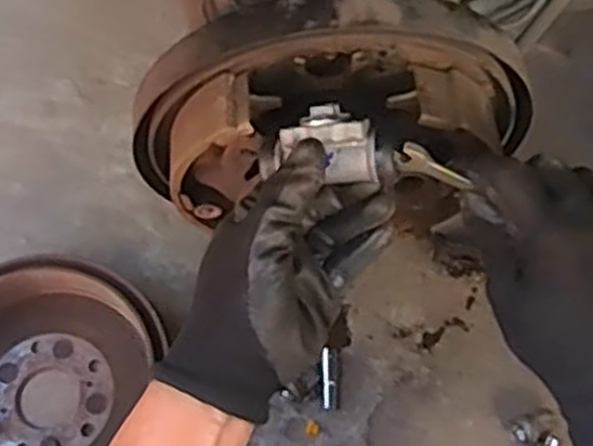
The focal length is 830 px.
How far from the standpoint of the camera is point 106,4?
3.603 feet

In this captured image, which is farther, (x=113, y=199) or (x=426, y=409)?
(x=113, y=199)

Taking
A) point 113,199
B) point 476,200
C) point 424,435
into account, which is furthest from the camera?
point 113,199

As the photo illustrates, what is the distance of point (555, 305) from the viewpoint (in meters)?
0.43

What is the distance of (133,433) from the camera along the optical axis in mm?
412

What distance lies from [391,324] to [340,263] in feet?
1.42

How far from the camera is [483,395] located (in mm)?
889

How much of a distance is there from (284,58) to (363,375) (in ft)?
1.55

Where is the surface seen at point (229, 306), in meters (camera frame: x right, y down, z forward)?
(-0.035, 0.043, 0.428)

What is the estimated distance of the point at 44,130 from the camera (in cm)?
103.1

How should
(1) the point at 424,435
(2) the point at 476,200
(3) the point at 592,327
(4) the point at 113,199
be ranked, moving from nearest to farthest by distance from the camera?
(3) the point at 592,327
(2) the point at 476,200
(1) the point at 424,435
(4) the point at 113,199

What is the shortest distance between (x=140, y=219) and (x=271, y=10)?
1.718ft

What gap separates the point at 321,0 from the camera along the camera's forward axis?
18.52 inches

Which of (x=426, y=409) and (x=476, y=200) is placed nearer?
(x=476, y=200)

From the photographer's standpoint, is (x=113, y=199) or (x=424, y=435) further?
(x=113, y=199)

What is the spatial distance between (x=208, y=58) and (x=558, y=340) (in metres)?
0.25

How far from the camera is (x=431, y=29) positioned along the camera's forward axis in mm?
474

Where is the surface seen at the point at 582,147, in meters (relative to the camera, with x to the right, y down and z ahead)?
(0.349, -0.093, 1.025)

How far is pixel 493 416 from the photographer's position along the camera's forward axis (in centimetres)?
87.7

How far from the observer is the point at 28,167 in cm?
100.7

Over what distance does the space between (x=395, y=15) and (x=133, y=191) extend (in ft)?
1.90

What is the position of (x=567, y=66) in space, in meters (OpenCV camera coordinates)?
(0.356, -0.207, 1.102)

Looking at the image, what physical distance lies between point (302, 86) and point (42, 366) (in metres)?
0.51
